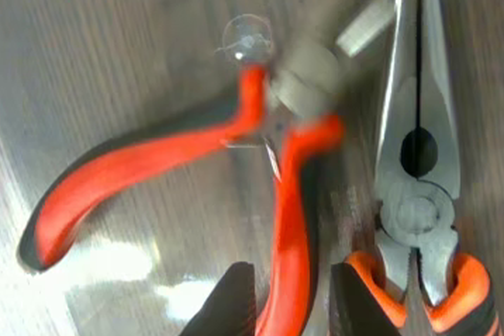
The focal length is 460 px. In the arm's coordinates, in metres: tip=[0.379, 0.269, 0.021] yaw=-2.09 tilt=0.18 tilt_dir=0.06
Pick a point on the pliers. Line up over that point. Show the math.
Pliers: pixel (420, 169)
Where the gripper would land: (295, 240)
Error right in the picture ~ 0.028 m
Error up in the picture ~ 0.021 m
Picture right, in the arm's axes = (cos(yaw), sin(yaw)) = (cos(-2.09), sin(-2.09)) = (-0.496, -0.868)
Picture up, in the arm's axes = (-sin(yaw), cos(yaw)) = (0.868, -0.496)
Move = error right * picture right + error up * picture up = 0.028 * (-0.496, -0.868) + 0.021 * (0.868, -0.496) = (0.004, -0.035) m
New position = tip + move = (0.379, 0.269) + (0.004, -0.035) = (0.383, 0.234) m
Length of the move = sqrt(0.004**2 + (-0.035)**2) = 0.035 m
Already lined up (within 0.02 m)? 0.035 >= 0.02, so no
